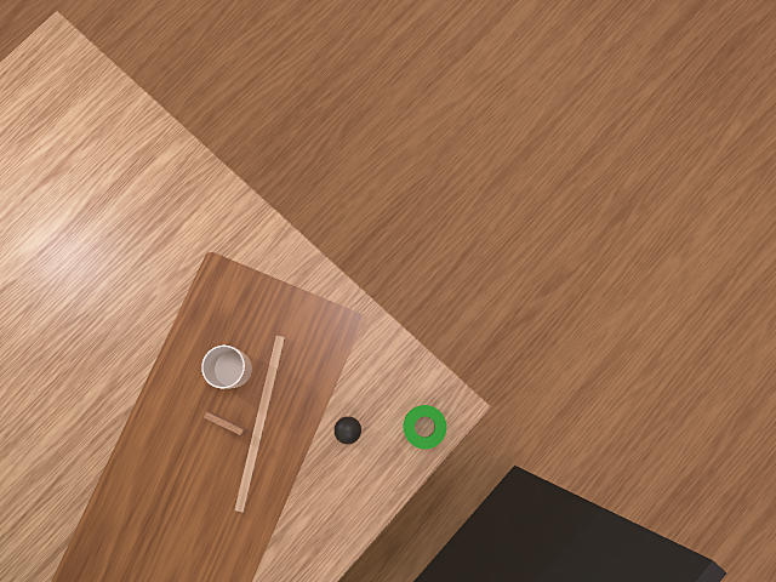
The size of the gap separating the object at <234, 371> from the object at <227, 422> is 4cm.
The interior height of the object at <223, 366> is 6cm.
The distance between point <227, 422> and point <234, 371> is 8cm.
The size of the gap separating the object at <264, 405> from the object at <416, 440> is 21cm.
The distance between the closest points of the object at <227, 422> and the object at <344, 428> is 14cm.
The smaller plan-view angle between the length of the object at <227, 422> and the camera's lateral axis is 25 degrees.
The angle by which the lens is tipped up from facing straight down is 9 degrees.
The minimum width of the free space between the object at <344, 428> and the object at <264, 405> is 11cm.
